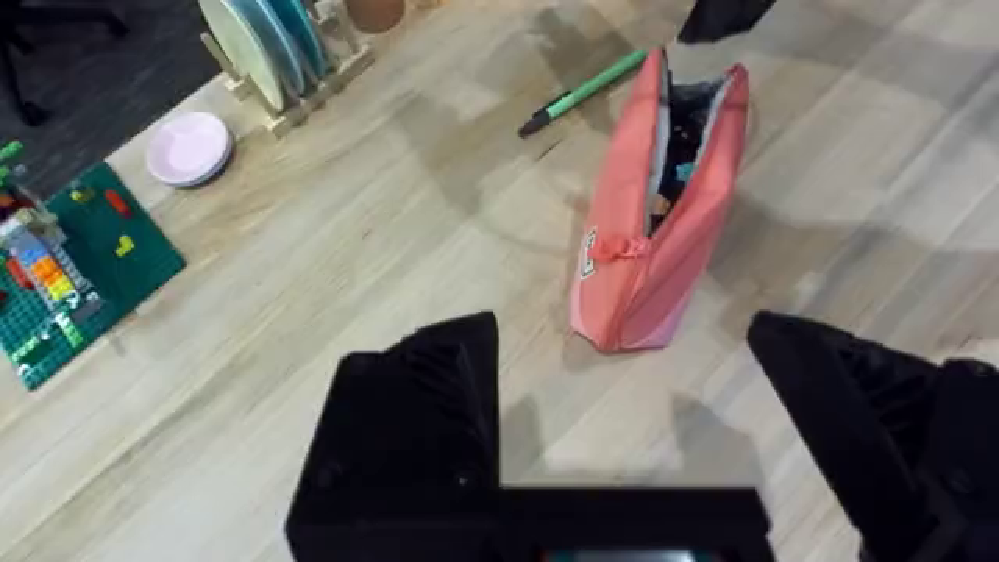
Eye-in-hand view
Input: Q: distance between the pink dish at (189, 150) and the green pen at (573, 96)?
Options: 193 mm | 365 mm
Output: 365 mm
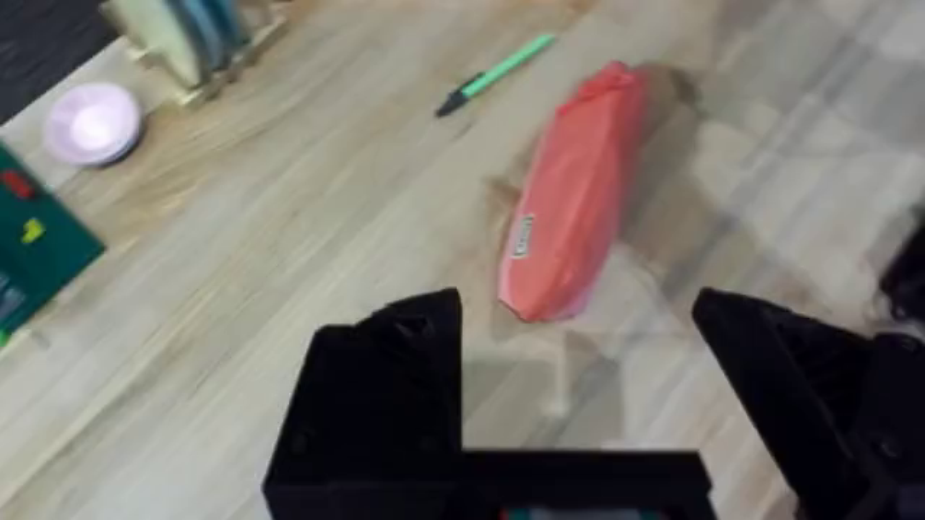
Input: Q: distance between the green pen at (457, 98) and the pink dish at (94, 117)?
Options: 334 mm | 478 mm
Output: 334 mm
